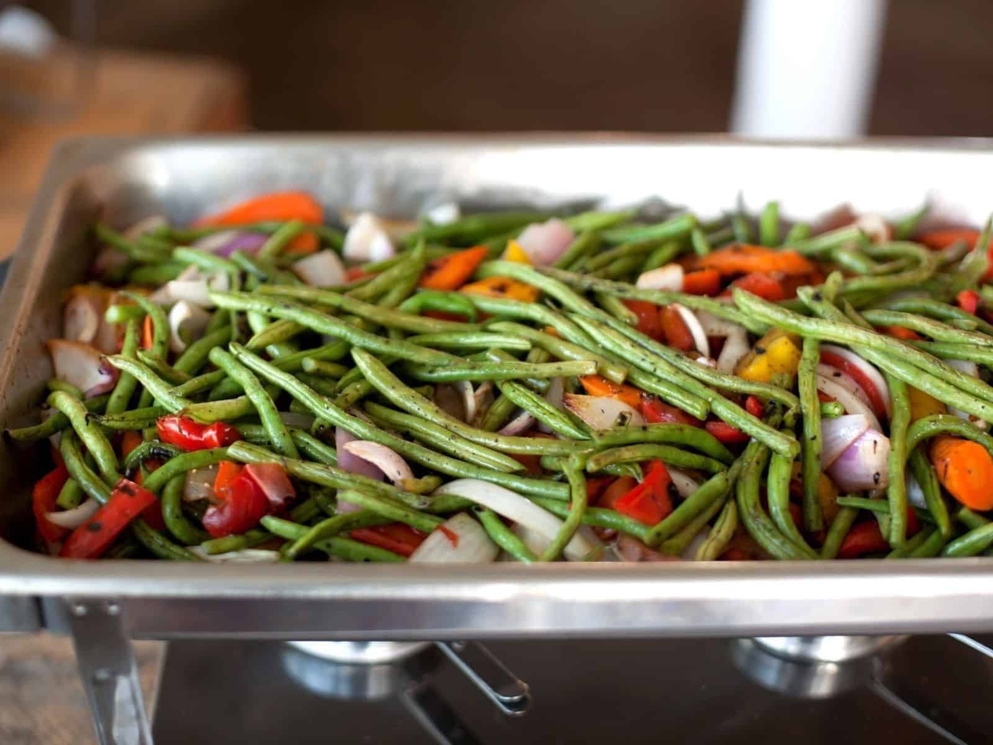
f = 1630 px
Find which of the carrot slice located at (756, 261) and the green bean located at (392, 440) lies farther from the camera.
The carrot slice

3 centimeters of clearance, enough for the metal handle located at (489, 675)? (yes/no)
Yes

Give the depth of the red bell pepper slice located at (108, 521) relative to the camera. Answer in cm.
55.2 centimeters

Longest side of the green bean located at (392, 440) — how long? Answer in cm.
12.9 centimeters

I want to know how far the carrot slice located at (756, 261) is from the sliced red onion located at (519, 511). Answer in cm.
18.9 centimeters

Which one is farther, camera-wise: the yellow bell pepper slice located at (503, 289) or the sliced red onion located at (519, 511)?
The yellow bell pepper slice

